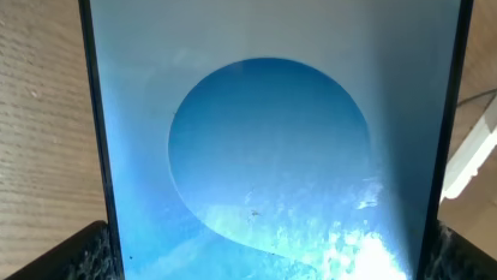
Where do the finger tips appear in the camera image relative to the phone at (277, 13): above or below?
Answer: Below.
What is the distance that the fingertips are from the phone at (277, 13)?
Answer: About 5.7 cm.
